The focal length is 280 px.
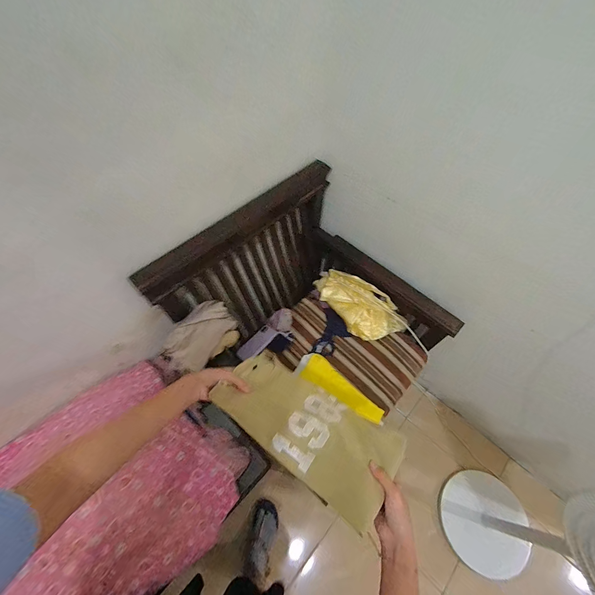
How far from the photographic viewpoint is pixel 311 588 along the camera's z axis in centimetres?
95.4

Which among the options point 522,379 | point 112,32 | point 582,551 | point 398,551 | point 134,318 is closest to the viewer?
point 112,32

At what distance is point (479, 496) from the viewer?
3.415 ft

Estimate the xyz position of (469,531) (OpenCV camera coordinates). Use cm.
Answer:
(63.2, 86.0, 103.5)

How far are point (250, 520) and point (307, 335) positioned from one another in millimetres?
721

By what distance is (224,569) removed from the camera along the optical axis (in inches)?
38.00

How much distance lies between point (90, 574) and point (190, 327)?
52.1cm

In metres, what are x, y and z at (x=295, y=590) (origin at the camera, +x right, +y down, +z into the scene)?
(-0.007, 1.008, 0.967)

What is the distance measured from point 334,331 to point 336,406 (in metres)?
0.485

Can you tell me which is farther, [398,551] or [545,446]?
[545,446]

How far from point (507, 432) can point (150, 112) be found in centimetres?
137.1

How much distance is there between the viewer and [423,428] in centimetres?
124.7

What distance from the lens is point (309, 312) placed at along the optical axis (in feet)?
3.625

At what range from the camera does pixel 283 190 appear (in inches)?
32.71

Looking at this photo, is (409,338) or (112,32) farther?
(409,338)

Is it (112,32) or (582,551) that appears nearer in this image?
(112,32)

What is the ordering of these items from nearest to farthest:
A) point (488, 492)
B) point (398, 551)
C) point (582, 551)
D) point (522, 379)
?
1. point (398, 551)
2. point (582, 551)
3. point (522, 379)
4. point (488, 492)

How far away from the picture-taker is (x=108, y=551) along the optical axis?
1.824 feet

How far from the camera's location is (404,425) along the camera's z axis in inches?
49.46

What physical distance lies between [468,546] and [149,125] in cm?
157.3

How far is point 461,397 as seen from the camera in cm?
112.2

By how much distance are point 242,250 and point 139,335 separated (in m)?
0.397

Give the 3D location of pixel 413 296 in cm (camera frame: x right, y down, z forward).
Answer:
(43.6, -0.2, 105.6)
